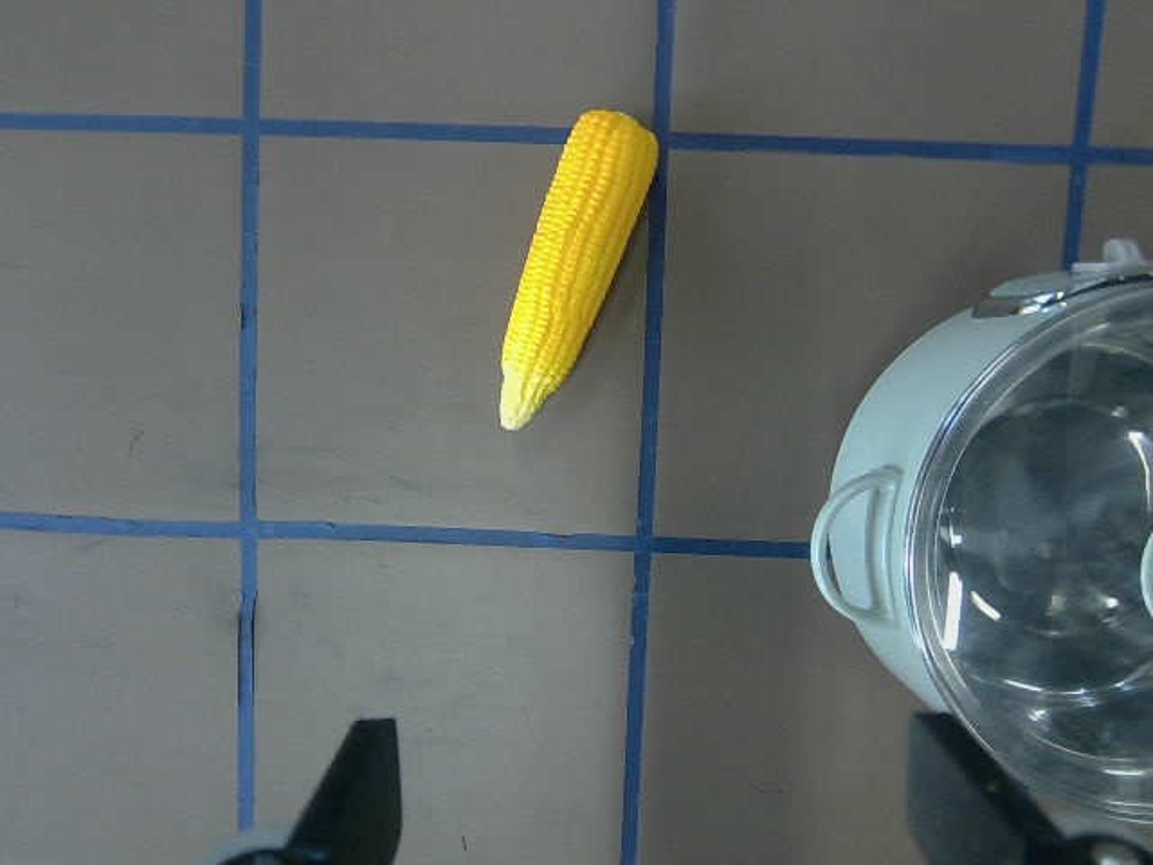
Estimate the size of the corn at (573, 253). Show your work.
Real span ~ 18.1 cm
Edges: (507, 428), (626, 115)
Span in the image = sqrt((626 - 507)**2 + (428 - 115)**2) = 335 px
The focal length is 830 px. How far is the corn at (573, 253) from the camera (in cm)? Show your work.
Distance from the camera = focal length * real span / span in the image = 830 * 18.1 / 335 = 44.8 cm
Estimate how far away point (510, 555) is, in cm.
50.3
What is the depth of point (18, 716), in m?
0.52
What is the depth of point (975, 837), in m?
0.12
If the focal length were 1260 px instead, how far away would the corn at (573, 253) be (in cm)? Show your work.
Distance from the camera = focal length * real span / span in the image = 1260 * 18.1 / 335 = 68.1 cm
